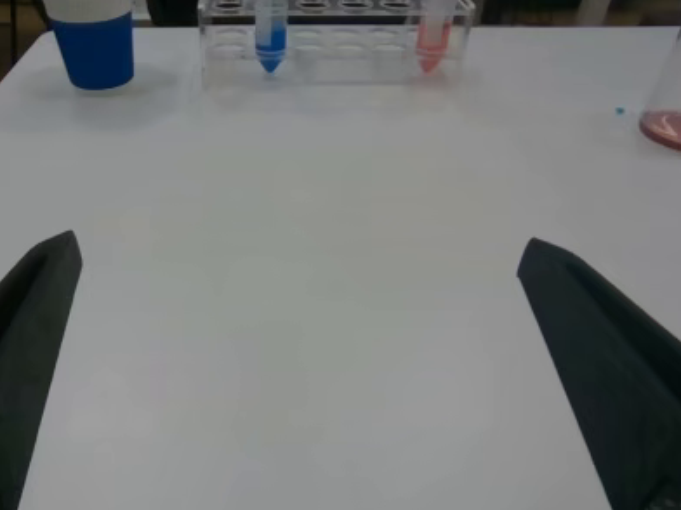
Compute the depth of the red tube in camera coordinates. Answer: 51.6 cm
Give a pixel on the blue tube, and its distance along the optical axis in cm. Answer: column 270, row 28, 48.8 cm
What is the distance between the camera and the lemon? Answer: not in the image
